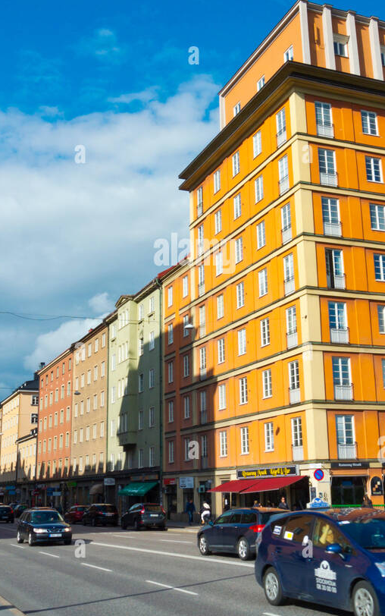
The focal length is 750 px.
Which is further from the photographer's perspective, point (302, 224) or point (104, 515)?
point (104, 515)

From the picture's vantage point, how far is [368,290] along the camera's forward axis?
3862cm

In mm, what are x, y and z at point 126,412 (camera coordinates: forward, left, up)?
(64581, 5699, -8948)

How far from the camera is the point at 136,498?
2383 inches

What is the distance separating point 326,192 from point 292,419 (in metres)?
11.9

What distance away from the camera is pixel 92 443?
7584 cm

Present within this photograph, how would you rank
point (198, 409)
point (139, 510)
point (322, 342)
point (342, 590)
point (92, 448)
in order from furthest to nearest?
point (92, 448), point (198, 409), point (139, 510), point (322, 342), point (342, 590)

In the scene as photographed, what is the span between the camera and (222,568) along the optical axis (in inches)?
713

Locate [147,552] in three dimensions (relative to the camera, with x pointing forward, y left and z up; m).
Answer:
(23.90, 1.43, -7.74)

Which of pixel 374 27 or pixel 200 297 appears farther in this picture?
pixel 200 297

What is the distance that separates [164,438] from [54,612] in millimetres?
44541

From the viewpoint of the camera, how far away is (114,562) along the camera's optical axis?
2050 cm

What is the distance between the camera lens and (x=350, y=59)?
4253cm

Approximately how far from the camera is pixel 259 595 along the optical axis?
43.3 ft

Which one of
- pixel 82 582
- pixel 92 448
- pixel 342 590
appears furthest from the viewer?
pixel 92 448

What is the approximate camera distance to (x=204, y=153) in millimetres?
50341

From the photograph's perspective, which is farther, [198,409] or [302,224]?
[198,409]

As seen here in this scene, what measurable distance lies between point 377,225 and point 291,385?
33.0 ft

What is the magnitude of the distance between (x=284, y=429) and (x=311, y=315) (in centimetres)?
603

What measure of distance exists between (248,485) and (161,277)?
24.4 m

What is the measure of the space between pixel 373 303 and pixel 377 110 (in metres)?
11.7

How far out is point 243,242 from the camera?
4494 cm

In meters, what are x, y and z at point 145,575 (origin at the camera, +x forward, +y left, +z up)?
(17.05, 1.05, -6.03)
